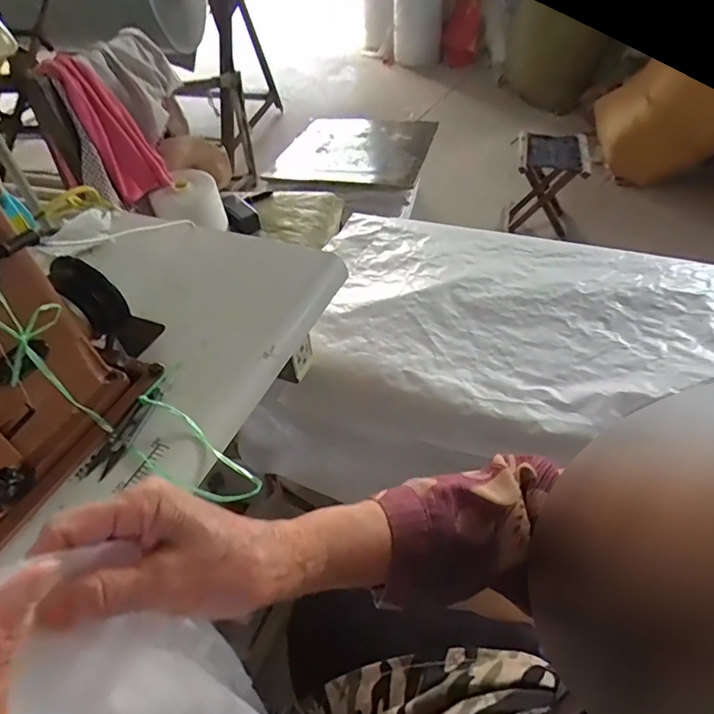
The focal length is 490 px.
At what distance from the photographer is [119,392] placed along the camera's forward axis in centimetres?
49.8

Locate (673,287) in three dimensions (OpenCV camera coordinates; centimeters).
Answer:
(51.7, -11.4, 79.5)

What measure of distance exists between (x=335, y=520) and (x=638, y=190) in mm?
2289

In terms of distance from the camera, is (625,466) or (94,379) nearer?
(94,379)

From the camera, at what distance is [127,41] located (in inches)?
45.73

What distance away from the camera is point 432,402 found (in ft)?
2.352

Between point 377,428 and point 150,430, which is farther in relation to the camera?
point 377,428

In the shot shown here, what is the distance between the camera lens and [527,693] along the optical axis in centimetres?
39.2

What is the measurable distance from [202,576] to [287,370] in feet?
1.671

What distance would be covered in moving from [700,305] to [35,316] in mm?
878

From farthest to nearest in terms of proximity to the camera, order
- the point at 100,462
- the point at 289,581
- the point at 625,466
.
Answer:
the point at 625,466
the point at 100,462
the point at 289,581

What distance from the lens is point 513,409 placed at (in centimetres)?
68.0

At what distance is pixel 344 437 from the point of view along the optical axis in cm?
73.9

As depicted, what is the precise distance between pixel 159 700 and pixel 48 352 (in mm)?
298

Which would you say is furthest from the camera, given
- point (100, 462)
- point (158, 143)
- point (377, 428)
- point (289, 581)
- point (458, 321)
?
point (158, 143)

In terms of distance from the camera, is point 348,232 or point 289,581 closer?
point 289,581

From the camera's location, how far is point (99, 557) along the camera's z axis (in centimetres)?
23.0

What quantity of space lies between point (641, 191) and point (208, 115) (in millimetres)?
1906

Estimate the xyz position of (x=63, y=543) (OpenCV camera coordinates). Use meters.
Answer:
(-0.134, 0.085, 0.223)

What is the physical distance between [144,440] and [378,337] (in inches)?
17.35

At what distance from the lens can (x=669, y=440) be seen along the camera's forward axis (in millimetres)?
616

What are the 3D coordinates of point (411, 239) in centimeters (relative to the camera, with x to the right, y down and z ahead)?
(11.8, -25.5, 105.3)

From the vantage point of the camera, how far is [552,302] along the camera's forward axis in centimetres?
82.2
